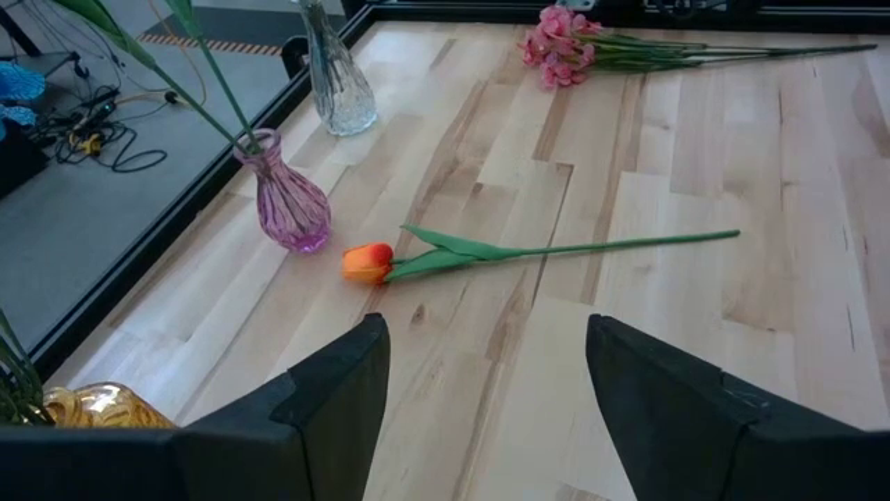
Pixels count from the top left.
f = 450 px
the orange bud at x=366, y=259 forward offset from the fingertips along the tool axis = 247 millimeters
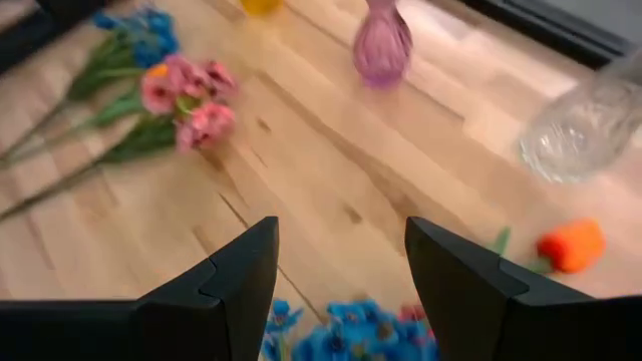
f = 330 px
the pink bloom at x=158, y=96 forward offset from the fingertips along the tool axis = 225 millimeters
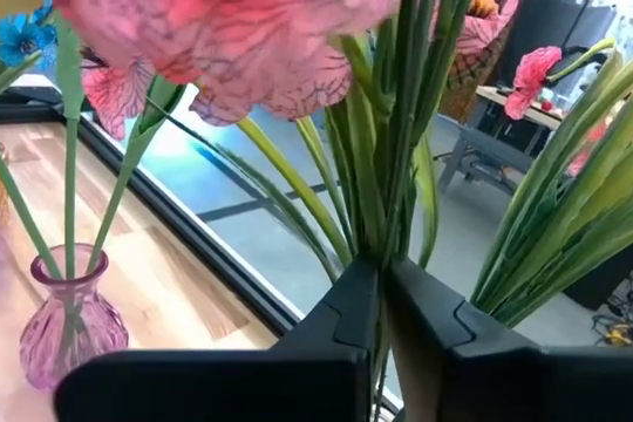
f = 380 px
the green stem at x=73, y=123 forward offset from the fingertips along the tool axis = 122 millimeters
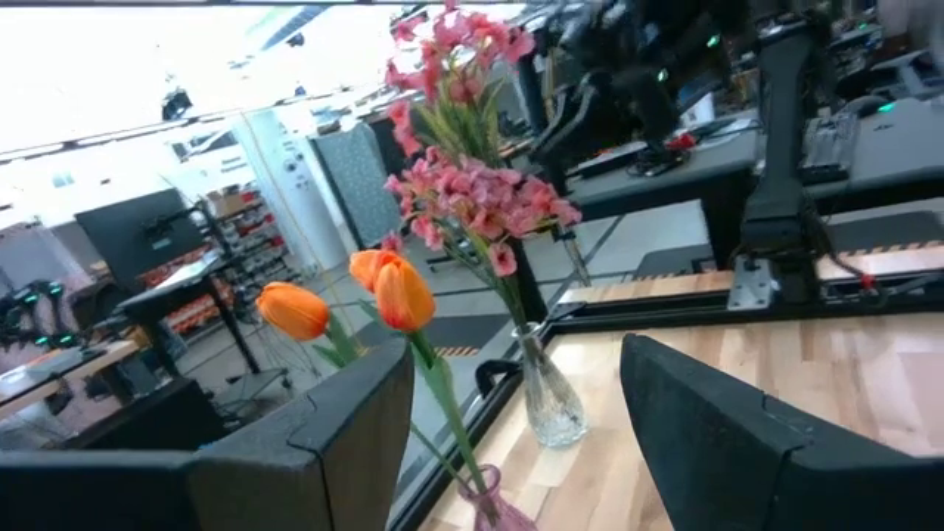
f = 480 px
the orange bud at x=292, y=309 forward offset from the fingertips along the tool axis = 176 millimeters
